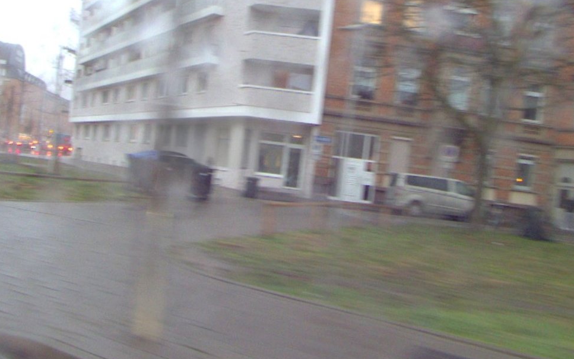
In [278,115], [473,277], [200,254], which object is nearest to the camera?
[200,254]

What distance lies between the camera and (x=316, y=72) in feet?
101

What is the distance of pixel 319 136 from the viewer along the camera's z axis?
29.6 m

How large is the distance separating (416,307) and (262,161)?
84.0 feet

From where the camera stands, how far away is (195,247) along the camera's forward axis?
9.35 metres

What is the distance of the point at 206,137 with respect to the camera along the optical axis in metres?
36.3

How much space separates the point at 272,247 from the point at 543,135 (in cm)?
2667

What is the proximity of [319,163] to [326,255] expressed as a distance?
68.7ft

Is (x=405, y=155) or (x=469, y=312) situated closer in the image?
(x=469, y=312)

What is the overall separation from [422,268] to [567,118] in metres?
26.2

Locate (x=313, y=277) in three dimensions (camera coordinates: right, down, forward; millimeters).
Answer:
(374, 1336, 8353)

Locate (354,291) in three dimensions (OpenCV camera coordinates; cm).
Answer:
(87, 140, 759)

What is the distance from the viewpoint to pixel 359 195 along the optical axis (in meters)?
31.6

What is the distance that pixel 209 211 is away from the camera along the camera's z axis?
17.6 m

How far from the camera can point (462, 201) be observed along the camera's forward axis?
28.0m

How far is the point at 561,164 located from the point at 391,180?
380 inches

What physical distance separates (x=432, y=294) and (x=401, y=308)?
1.20 m

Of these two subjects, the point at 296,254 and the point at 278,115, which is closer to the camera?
the point at 296,254

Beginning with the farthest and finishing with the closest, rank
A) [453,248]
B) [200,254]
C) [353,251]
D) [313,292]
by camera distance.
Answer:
1. [453,248]
2. [353,251]
3. [200,254]
4. [313,292]

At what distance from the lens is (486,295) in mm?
8375

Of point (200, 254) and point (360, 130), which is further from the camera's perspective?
point (360, 130)

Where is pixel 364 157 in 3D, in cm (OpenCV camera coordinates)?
(413, -111, 3163)

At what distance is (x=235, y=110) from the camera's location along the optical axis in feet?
104
